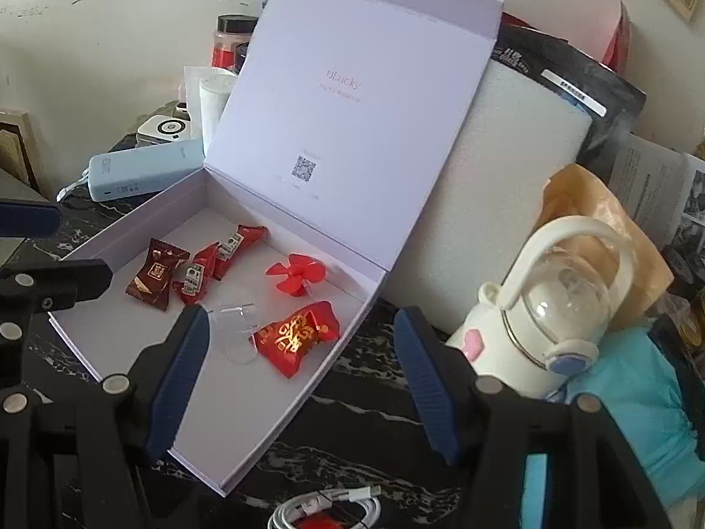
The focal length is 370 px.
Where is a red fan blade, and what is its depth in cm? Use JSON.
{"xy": [297, 267], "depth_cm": 34.0}
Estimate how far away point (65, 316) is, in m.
0.287
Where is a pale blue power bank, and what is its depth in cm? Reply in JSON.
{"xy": [141, 171], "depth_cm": 41.6}
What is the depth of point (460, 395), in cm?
7.1
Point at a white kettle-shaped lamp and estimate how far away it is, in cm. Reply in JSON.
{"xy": [560, 309], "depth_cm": 17.9}
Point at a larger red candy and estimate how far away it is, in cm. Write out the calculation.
Location: (297, 333)
Endpoints: (265, 358), (338, 321)
Size in pixels = √((338 − 265)² + (358 − 321)²) = 82 px
Real size ≈ 6.9 cm
Distance = focal length × real size / size in pixels = 370 × 6.9 / 82 = 31.1 cm
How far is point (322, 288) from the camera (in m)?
0.359
